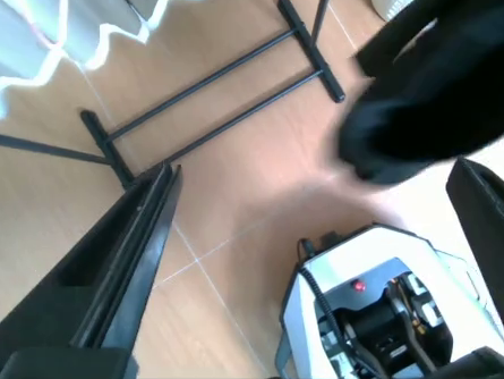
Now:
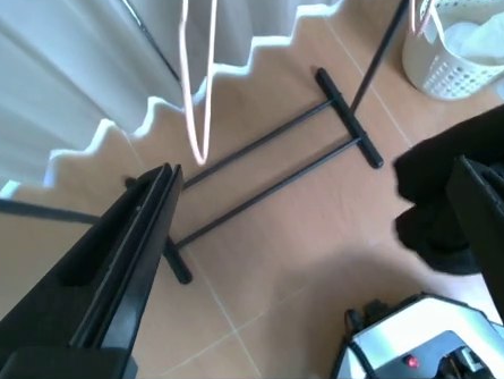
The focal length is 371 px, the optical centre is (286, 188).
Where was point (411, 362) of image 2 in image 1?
[358, 286]
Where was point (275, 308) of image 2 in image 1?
[236, 239]
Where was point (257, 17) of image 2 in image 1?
out of view
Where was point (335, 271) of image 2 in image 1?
[295, 204]
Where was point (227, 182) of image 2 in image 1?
[186, 114]
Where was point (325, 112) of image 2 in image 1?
[287, 43]
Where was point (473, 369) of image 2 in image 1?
[418, 293]
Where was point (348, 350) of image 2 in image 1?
[298, 275]
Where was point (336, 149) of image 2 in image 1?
[298, 81]
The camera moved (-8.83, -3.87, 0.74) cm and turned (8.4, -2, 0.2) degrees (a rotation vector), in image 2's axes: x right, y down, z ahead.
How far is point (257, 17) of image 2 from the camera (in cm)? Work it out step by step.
Match in image 1: out of view, so can't triangulate
Estimated depth ≈ 118.0 cm
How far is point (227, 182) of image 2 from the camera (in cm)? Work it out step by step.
Match in image 1: (186, 114)
Lens distortion: small
Without the rotation = (186, 114) rotated by (-8.4, 2, -0.2) degrees = (201, 170)
Parallax in x = 201 − 227 = -26 px
Pixels from centre = 201 − 286 = -85 px
Depth = (focal length × move right − pixels from centre × move ahead) ÷ parallax = (371 × (-8.83) − (-85) × 0.74) ÷ (-26) = (-3275.93 − (-62.9)) ÷ (-26) = -3213.03 ÷ (-26) = 123.6 cm
